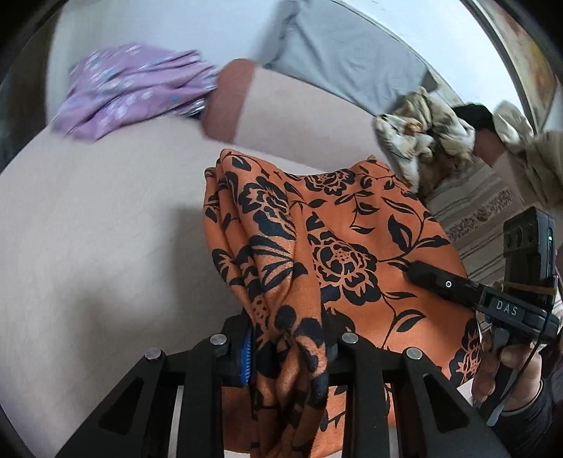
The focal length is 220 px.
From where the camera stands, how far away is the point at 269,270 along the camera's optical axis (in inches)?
3.64

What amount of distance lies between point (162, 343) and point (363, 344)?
18.6cm

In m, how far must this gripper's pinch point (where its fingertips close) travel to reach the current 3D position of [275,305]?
0.05

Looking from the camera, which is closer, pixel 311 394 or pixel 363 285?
pixel 311 394

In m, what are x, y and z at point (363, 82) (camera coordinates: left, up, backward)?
(-0.281, 0.536, -0.547)

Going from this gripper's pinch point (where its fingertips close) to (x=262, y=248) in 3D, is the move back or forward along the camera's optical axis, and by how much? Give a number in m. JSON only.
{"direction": "back", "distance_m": 0.033}

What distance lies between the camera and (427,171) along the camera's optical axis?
0.65 metres

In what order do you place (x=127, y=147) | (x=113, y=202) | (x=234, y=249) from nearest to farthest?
(x=234, y=249)
(x=113, y=202)
(x=127, y=147)

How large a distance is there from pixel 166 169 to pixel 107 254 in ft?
0.63

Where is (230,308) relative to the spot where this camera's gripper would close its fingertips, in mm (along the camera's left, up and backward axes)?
(55, -40, -95)

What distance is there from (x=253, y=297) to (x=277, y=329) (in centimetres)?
2.2

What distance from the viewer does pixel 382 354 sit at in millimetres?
71

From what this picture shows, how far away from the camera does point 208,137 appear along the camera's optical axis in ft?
1.63

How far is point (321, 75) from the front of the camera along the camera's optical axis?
52.5 cm

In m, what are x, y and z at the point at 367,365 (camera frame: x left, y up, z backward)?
(-0.030, -0.043, -0.061)

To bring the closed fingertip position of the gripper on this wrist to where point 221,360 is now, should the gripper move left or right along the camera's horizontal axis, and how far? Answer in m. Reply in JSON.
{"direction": "left", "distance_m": 0.022}

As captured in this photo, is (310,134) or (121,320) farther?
(310,134)

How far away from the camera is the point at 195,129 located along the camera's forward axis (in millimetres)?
452

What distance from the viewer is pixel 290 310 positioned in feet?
0.26

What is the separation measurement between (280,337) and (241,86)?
22.58 inches

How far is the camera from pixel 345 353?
0.239 feet

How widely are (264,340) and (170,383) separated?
0.04 meters

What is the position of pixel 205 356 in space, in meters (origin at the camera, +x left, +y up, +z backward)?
(0.027, -0.042, -0.066)

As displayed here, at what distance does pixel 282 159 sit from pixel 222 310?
40.9 cm

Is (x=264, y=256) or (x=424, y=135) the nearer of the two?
(x=264, y=256)

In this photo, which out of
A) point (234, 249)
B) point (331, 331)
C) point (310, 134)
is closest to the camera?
point (331, 331)

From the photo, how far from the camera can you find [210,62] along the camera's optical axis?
428 mm
